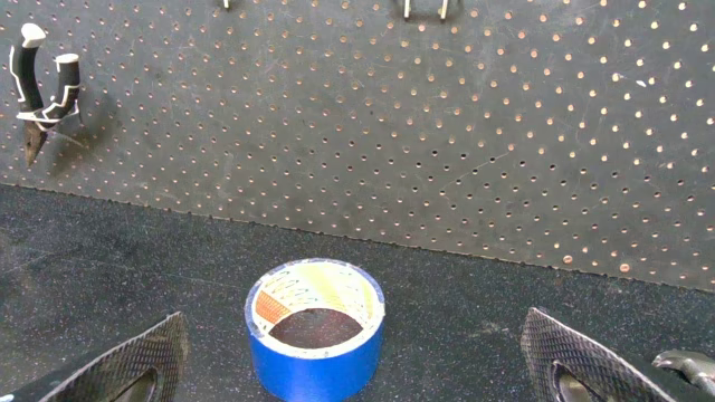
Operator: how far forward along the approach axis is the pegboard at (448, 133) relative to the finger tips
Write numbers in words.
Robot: Twenty-four centimetres
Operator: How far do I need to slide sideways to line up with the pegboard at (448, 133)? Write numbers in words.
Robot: Right by eight centimetres
